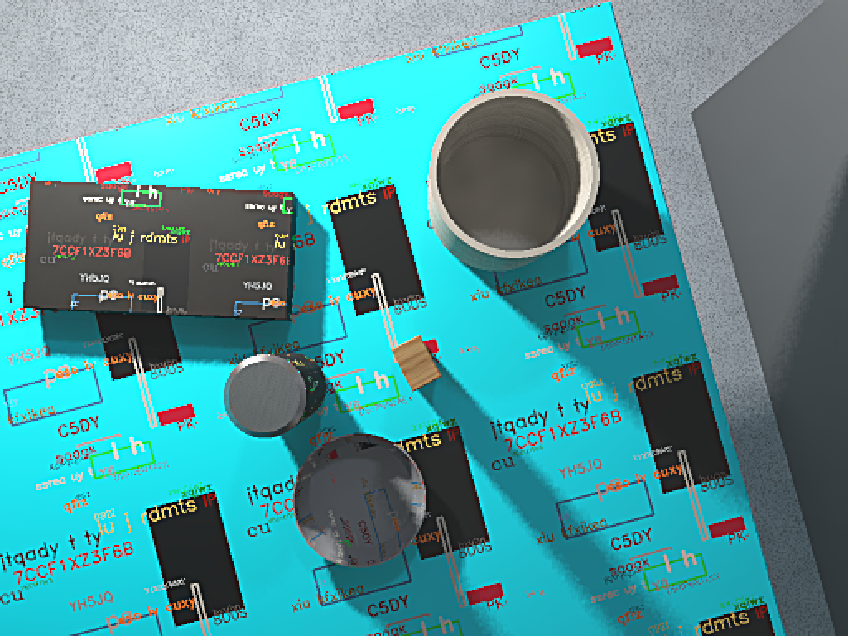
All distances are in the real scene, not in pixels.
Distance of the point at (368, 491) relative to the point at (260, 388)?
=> 16.9 centimetres.
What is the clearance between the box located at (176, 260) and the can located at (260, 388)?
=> 2.5 centimetres.
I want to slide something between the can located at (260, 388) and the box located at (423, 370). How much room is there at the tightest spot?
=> 5.8 centimetres.
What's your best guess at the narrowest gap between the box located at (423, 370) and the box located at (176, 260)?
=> 8.4 centimetres.
